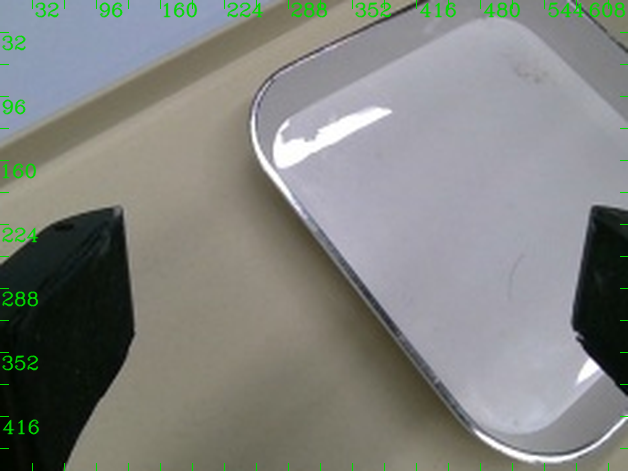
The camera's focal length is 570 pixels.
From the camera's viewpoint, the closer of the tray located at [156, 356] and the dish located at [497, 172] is the tray.
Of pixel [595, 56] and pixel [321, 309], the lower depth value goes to pixel [321, 309].
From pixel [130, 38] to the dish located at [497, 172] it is 148 mm.
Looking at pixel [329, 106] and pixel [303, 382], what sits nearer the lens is pixel [303, 382].
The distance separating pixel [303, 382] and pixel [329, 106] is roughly 103 mm.
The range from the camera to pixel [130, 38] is 217 mm.
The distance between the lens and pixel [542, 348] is 186 mm.
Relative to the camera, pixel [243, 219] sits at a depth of 190 mm.
